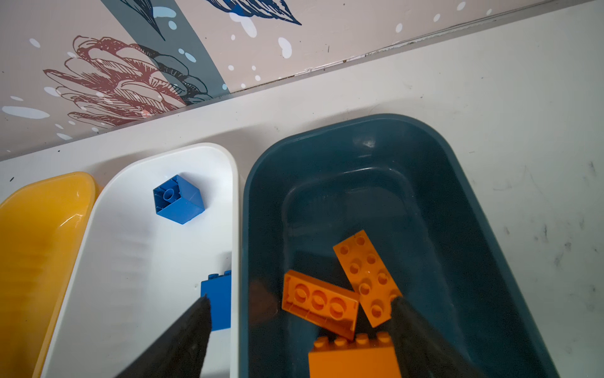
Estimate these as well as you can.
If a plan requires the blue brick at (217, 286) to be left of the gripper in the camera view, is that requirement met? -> yes
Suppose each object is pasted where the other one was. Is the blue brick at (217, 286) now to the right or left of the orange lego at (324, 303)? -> right
